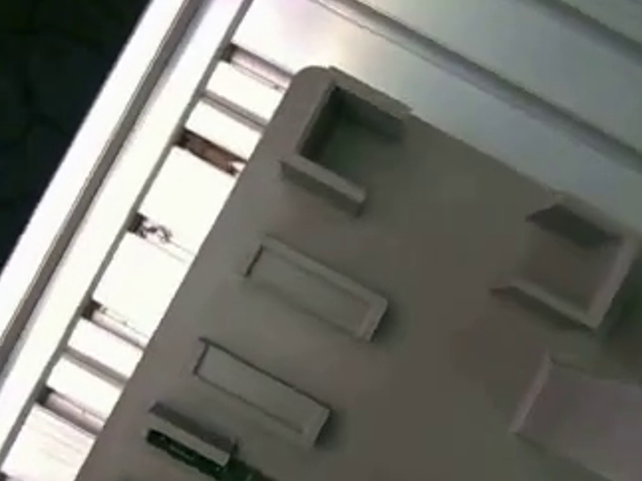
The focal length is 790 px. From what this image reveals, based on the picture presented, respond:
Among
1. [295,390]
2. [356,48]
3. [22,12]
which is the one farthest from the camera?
[22,12]

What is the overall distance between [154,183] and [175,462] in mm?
112

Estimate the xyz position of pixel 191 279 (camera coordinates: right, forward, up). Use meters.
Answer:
(-0.051, 0.311, -0.016)

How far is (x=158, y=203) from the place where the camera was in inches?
12.63

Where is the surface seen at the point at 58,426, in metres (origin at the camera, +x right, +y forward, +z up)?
(-0.107, 0.313, -0.076)

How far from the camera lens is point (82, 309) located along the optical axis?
1.044 ft

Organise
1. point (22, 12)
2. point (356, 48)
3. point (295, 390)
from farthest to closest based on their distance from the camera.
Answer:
point (22, 12)
point (356, 48)
point (295, 390)

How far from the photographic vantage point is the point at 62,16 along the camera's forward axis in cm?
115.9

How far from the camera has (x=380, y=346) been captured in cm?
31.1

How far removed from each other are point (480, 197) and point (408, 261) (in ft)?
0.125

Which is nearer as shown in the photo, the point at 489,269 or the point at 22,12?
the point at 489,269

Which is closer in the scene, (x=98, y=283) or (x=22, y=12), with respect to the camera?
(x=98, y=283)

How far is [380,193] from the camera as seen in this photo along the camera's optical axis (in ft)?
1.039

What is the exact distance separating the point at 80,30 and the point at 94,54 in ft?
0.136

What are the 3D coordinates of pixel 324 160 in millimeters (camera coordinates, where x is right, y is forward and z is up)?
(1, 318, 32)

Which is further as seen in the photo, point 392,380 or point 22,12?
point 22,12

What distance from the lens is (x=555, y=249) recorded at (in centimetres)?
31.5

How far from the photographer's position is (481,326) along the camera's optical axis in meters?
0.313

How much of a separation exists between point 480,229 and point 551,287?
36 millimetres

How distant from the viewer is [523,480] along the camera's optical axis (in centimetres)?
31.0

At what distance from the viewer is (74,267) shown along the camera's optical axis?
31.9cm

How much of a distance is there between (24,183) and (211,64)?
0.898 meters

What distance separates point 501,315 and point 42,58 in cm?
101.1
